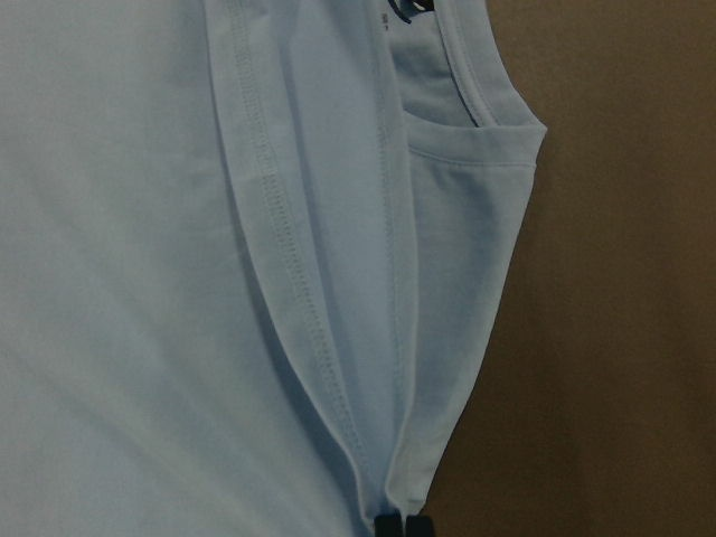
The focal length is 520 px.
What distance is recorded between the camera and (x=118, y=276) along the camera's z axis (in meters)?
0.24

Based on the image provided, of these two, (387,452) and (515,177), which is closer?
(387,452)

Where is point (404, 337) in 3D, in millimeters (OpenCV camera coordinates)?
(18, 28, 206)

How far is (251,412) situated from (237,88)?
154mm

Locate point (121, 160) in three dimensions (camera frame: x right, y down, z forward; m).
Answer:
(-0.118, -0.053, 0.256)

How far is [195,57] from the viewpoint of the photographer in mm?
269

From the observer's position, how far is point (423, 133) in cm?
24.5

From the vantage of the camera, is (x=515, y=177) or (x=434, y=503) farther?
(x=515, y=177)

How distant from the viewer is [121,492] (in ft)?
0.70

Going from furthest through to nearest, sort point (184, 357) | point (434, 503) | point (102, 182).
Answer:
point (102, 182) > point (184, 357) > point (434, 503)

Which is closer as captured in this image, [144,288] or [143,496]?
[143,496]

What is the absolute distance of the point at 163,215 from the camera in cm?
24.7

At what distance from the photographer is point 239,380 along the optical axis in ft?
0.72

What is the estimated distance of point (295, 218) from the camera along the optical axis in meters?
0.23

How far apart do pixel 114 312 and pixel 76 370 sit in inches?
1.15

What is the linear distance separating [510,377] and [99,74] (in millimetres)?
255

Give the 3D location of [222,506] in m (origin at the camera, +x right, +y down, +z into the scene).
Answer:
(-0.054, 0.094, 0.203)

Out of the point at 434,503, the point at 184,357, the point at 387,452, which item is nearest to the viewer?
the point at 387,452

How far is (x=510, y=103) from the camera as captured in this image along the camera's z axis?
0.25m

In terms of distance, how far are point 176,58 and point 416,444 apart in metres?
0.23

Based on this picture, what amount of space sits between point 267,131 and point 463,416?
0.15 meters

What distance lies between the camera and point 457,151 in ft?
0.80

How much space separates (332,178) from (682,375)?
16.7 cm
